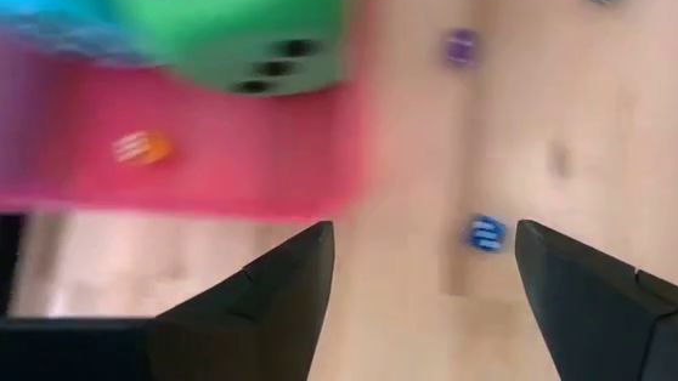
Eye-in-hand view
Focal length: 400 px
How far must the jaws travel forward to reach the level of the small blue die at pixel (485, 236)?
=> Approx. 57 mm.
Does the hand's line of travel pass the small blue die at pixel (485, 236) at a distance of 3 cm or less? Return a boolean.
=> False
